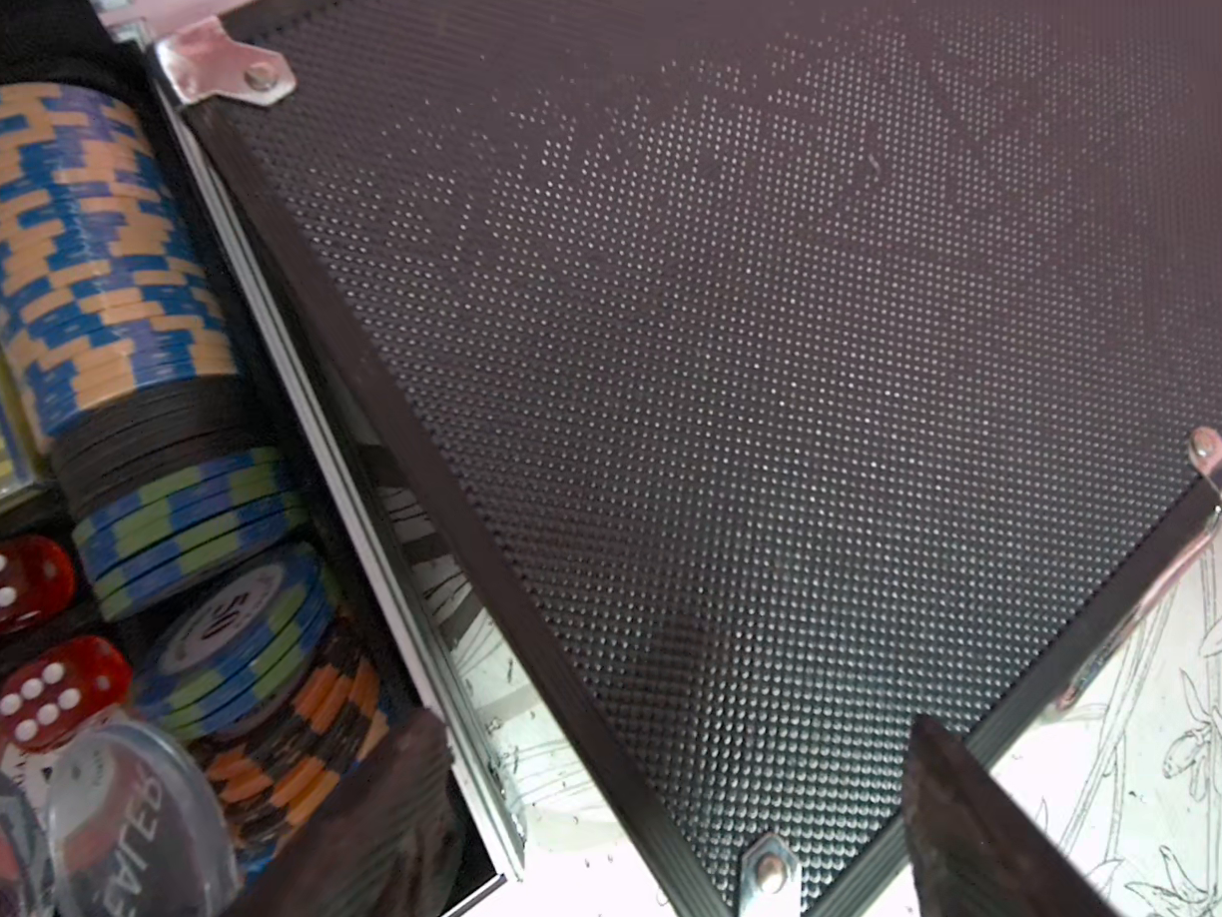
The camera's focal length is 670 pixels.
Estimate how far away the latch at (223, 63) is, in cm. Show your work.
Physical size ≈ 1.8 cm
Edge pixels: (202, 20), (243, 101)
Apparent size = sqrt((243 - 202)^2 + (101 - 20)^2) = 91 px
Depth = focal length * physical size / apparent size = 670 * 1.8 / 91 = 13.3 cm
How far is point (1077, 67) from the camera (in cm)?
17.5
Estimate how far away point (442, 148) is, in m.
0.132
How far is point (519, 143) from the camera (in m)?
0.136
